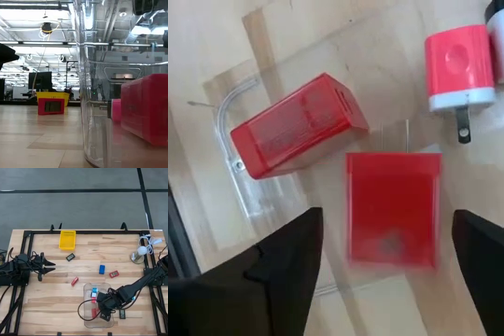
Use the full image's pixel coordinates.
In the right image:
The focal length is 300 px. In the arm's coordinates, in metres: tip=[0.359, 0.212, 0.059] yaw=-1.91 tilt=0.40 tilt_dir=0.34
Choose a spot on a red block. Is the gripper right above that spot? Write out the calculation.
Red block: pixel (392, 210)
Where the gripper would land: (401, 205)
Offset right in the image ≈ -0.004 m
Offset up in the image ≈ -0.003 m
Image right, in the arm's axes = (cos(yaw), sin(yaw)) = (cos(-1.91), sin(-1.91)) = (-0.333, -0.943)
Image up, in the arm's axes = (-sin(yaw), cos(yaw)) = (0.943, -0.333)
Move = offset right × image right + offset up × image up = -0.004 × (-0.333, -0.943) + (-0.003) × (0.943, -0.333) = (-0.001, 0.005) m
Target = tip + move = (0.359, 0.212) + (-0.001, 0.005) = (0.358, 0.217) m
Distance to move = √((-0.001)² + 0.005²) = 0.005 m
Lined up (within 0.02 m)? 0.005 < 0.02, so yes
